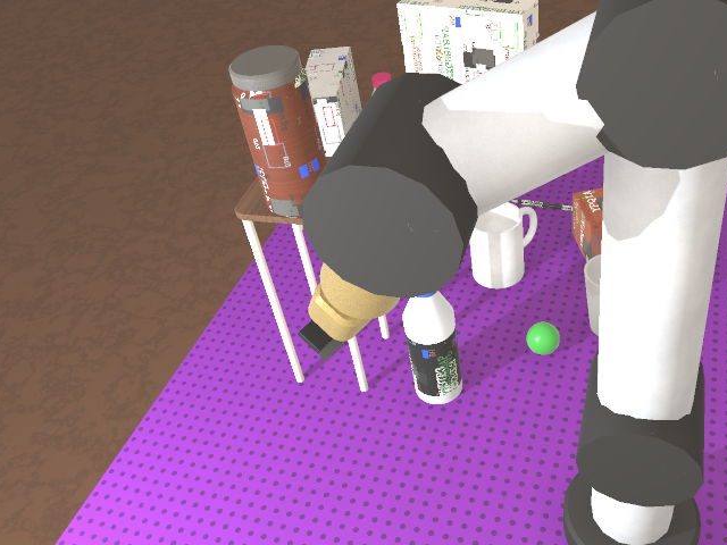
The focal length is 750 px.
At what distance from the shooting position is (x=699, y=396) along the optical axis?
589mm

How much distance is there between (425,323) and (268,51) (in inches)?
12.51

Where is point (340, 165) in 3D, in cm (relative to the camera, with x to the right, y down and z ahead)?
(-1.2, -5.8, 40.3)

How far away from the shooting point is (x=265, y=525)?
2.615ft

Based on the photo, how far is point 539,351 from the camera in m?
0.890

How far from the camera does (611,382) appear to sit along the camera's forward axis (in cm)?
55.4

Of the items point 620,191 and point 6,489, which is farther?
point 6,489

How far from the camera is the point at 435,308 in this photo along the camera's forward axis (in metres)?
0.794

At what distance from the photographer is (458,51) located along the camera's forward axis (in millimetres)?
1081

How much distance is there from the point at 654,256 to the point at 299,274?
0.704 metres

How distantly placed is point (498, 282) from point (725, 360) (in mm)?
297

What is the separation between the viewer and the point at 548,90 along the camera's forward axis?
390mm

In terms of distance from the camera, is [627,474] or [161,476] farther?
[161,476]

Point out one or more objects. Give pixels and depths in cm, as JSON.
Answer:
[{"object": "ball", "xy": [543, 338], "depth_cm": 88.2}, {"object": "mug", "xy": [502, 248], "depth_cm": 96.2}, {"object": "bottle", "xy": [433, 348], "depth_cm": 81.5}, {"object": "jar", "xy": [278, 125], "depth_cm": 67.1}]

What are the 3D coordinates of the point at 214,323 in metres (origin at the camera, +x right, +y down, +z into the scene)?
(-0.207, 0.070, 1.052)

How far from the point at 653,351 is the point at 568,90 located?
0.701 ft

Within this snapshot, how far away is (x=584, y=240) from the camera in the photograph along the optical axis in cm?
100.7

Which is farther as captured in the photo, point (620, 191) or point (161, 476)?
point (161, 476)
